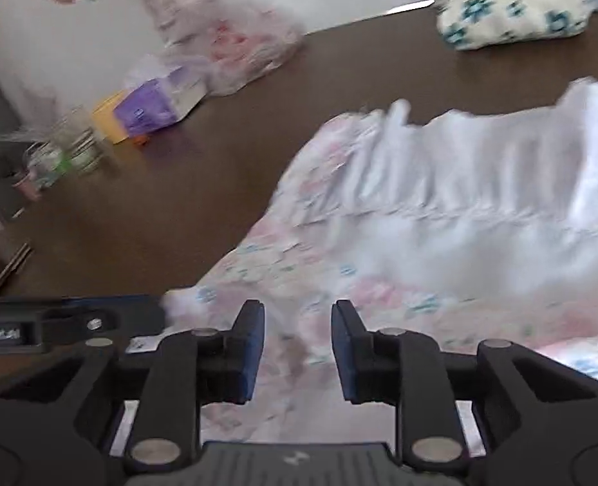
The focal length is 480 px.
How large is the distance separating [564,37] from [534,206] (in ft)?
0.808

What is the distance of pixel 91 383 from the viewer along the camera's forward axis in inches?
2.97

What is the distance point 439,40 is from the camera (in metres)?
0.515

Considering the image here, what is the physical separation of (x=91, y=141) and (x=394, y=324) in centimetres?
76.2

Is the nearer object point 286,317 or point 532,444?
point 532,444

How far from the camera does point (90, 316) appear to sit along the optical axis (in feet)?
0.737

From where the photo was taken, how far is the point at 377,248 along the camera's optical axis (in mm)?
291

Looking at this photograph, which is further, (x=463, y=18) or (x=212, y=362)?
(x=463, y=18)

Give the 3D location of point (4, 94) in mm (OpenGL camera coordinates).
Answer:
(-1975, 944, -2663)

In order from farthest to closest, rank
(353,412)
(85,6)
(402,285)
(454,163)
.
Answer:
(85,6) > (454,163) > (402,285) > (353,412)

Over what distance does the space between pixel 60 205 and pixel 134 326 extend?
0.611 meters

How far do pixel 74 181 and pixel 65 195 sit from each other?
0.148ft

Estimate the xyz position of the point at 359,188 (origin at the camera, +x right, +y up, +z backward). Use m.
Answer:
(0.043, 0.039, -0.339)

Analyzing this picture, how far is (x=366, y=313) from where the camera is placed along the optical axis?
0.257m

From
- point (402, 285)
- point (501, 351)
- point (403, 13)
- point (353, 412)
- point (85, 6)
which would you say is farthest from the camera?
point (85, 6)

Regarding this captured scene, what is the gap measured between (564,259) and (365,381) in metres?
0.166

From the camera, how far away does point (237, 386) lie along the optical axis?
9.4 centimetres

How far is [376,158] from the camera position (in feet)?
1.120

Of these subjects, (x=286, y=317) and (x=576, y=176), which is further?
(x=286, y=317)

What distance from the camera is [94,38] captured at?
4.646 ft

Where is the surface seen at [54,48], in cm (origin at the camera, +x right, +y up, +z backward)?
(-101.8, 78.1, -168.7)

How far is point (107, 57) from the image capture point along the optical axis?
4.798ft

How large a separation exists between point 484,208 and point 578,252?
0.068 m
